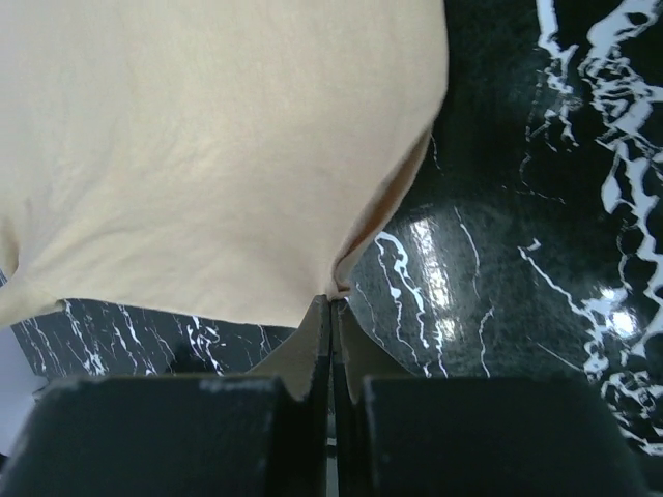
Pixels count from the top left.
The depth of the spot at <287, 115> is 0.246 metres.
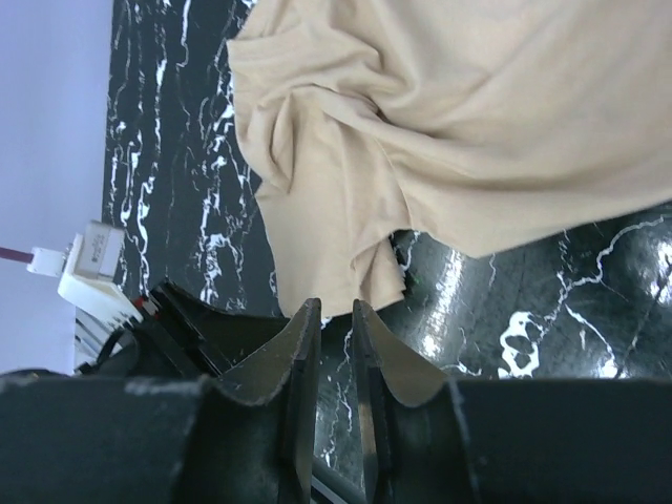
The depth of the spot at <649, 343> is 0.218 metres.
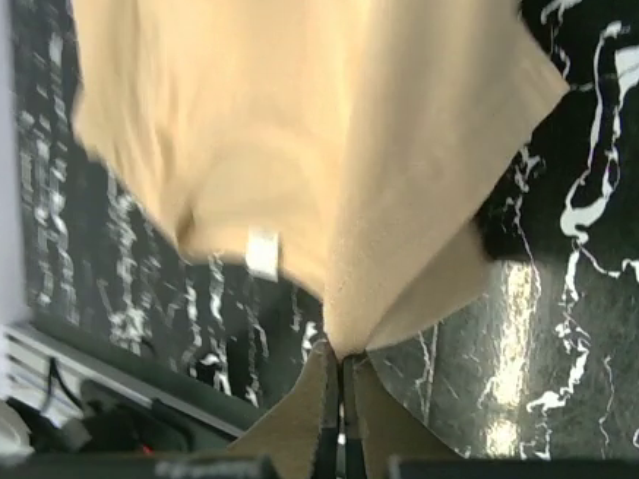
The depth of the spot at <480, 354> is 0.330 metres.
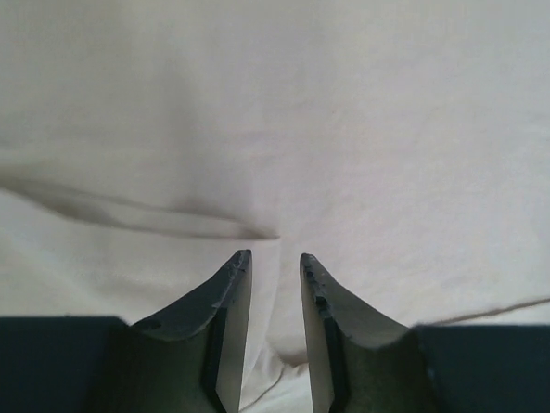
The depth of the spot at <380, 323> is 0.076 metres.
